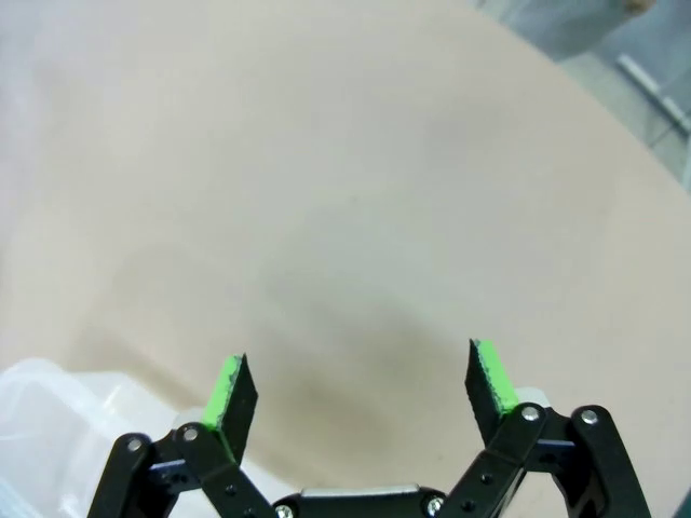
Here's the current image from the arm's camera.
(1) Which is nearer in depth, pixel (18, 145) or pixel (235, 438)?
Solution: Pixel (235, 438)
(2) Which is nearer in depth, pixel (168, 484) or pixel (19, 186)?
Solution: Pixel (168, 484)
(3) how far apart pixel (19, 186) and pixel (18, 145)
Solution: Approximately 4.0 centimeters
